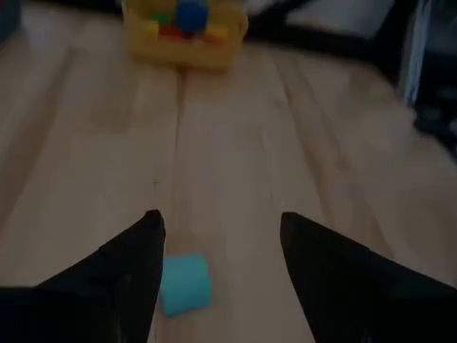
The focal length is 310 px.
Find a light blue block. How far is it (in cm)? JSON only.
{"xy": [185, 279], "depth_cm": 18.4}
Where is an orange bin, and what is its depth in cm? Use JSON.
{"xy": [191, 52], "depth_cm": 37.5}
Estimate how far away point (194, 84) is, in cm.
37.3
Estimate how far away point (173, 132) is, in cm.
30.3
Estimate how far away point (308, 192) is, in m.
0.280
